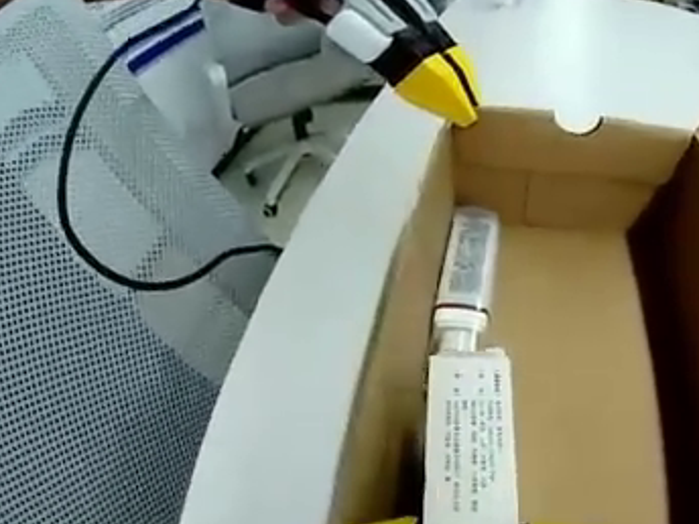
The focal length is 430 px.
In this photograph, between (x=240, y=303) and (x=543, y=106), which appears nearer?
(x=240, y=303)

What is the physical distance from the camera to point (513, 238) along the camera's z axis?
27.0cm

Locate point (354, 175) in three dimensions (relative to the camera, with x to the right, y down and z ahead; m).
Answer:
(0.002, -0.074, 0.366)

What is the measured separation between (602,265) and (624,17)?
3.052 feet

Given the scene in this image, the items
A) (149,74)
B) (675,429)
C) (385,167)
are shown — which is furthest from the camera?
(149,74)

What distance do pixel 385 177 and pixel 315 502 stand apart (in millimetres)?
256

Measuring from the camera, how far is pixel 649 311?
0.675ft

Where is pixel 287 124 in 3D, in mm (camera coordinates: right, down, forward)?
(-348, -704, 2141)

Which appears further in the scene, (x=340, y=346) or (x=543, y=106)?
(x=543, y=106)

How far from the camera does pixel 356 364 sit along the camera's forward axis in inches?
9.11

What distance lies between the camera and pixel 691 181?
187mm

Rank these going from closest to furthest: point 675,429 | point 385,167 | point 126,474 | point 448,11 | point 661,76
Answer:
point 675,429 < point 126,474 < point 385,167 < point 661,76 < point 448,11

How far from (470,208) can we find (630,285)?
0.371ft

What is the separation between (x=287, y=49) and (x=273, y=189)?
61.2 cm

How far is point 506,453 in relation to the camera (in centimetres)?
10.4

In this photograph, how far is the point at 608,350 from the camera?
19.7cm

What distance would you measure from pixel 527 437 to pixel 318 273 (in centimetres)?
17.1

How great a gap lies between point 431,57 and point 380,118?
0.234 m

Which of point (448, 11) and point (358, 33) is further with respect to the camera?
point (448, 11)

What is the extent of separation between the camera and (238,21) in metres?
1.488

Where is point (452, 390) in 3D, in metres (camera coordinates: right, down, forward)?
(0.030, 0.039, 0.122)

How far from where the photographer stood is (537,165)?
0.242 meters

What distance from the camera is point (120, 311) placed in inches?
8.89
